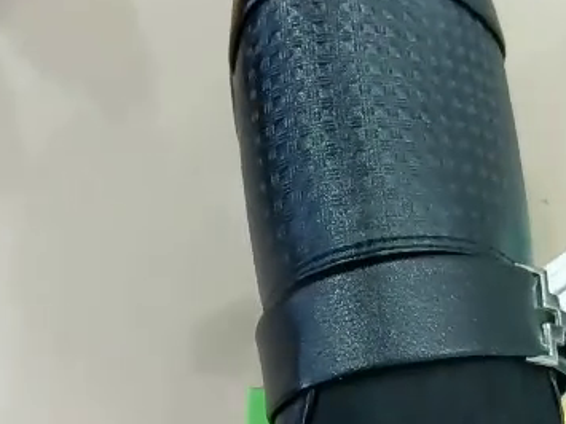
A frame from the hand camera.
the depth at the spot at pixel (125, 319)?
Around 30.3 centimeters.
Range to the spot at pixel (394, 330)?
Around 10.0 centimeters.
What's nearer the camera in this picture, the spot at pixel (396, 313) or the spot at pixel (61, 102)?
The spot at pixel (396, 313).
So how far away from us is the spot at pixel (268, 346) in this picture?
Around 11.5 centimeters.
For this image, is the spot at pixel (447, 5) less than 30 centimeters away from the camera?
Yes.
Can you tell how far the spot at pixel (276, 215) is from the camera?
Around 12.1 centimeters.
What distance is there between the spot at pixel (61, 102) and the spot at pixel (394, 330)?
Around 25.6 centimeters.
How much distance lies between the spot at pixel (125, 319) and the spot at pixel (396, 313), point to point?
Around 23.2 centimeters.
